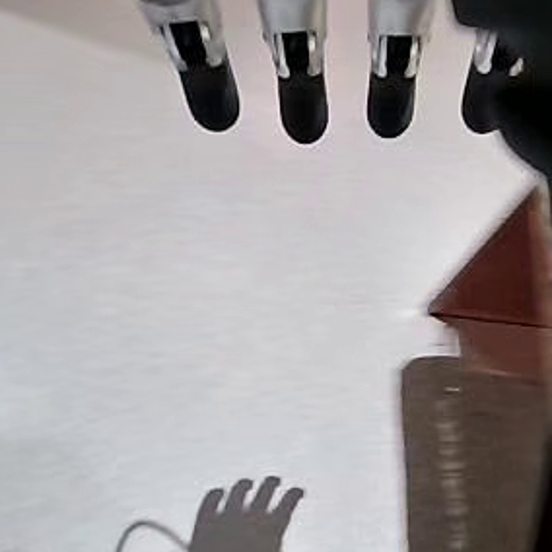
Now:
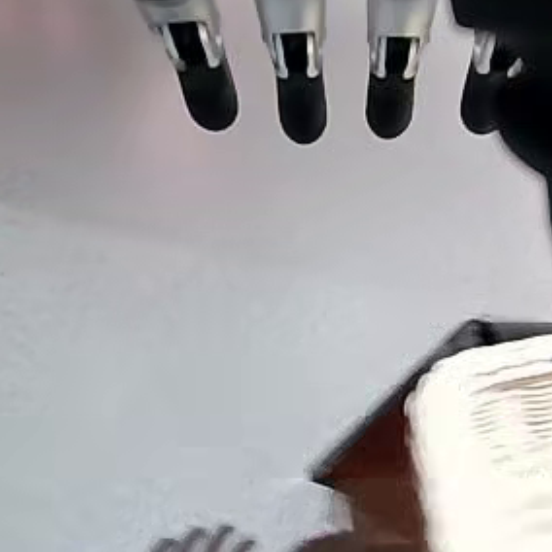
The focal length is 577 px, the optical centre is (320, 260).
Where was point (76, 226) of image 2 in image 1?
hidden
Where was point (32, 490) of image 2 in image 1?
[200, 286]
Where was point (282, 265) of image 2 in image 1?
[412, 140]
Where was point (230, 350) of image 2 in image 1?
[361, 205]
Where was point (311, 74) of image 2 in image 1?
on the gripper
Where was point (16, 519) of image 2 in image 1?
[188, 305]
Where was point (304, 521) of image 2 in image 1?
[417, 344]
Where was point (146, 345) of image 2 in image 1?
[290, 192]
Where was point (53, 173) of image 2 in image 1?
hidden
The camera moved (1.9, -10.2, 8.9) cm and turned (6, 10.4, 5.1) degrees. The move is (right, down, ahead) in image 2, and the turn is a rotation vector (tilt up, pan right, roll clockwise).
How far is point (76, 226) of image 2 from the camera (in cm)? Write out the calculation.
In image 1: hidden, so can't triangulate
Estimated depth ~ 79.1 cm
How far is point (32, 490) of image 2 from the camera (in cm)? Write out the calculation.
In image 1: (200, 286)
Lens distortion: small
Corrected for the turn = (200, 286) rotated by (-6, -10.4, -5.1) degrees = (89, 367)
Parallax in y = 367 - 490 = -123 px
Pixels from centre = 367 - 260 = 107 px
Depth = (focal length * move down - pixels from centre * move ahead) / parallax = (577 * (-10.2) - 107 * 8.9) / (-123) = (-5885.4 - 952.3) / (-123) = -6837.7 / (-123) = 55.6 cm
